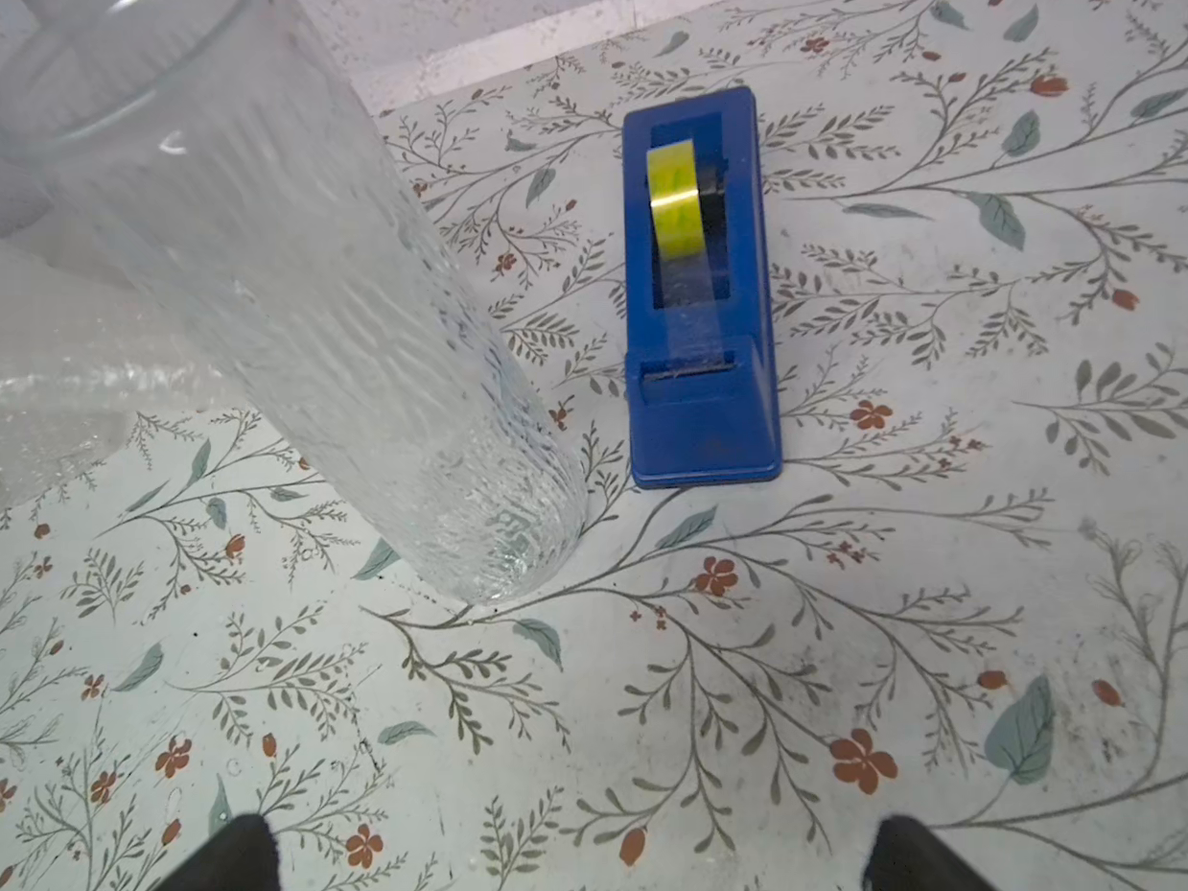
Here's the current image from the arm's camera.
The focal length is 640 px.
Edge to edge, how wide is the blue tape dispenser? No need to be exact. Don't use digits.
fifty-four millimetres
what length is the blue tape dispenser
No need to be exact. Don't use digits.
one hundred fifty-eight millimetres
